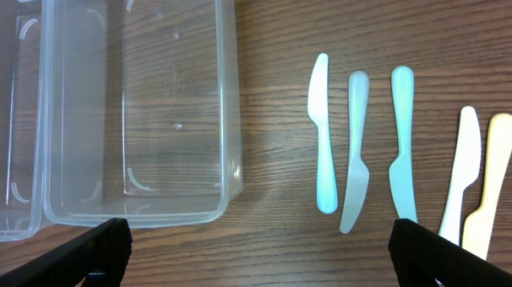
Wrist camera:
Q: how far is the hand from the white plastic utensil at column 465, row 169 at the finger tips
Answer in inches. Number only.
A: 10.7
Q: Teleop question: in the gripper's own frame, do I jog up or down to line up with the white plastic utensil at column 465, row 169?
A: down
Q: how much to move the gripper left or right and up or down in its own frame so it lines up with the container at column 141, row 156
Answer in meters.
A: left by 0.150, down by 0.103
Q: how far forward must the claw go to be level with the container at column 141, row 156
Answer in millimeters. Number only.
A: 237
